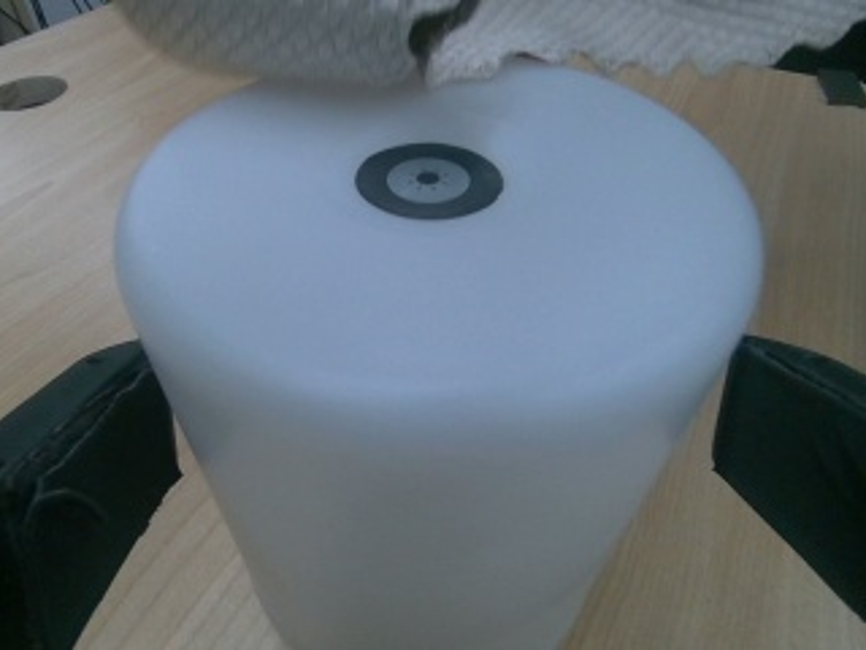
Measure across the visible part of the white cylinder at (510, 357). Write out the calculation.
Real span ≈ 5.7 cm
Opposite edges: (152, 357), (726, 357)
Span in pixels = 726 − 152 = 574 px
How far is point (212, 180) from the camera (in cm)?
7.0
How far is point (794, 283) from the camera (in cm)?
23.8
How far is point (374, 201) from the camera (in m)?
0.07
